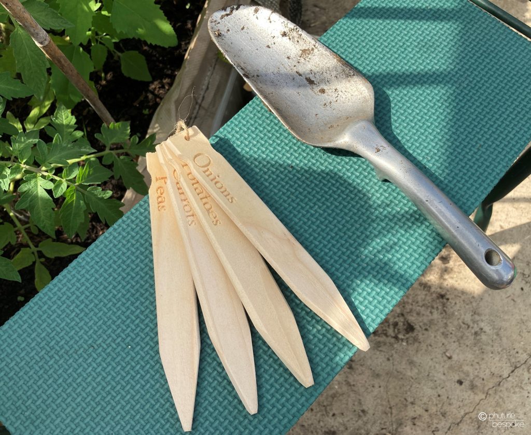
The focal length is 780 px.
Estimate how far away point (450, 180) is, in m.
0.627
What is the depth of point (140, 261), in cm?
62.1
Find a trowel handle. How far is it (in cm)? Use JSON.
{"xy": [435, 207], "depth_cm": 57.4}
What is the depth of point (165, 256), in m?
0.595
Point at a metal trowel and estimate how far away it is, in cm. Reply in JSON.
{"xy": [342, 118], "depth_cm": 62.0}
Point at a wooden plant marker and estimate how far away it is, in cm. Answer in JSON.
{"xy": [173, 298], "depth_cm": 58.2}
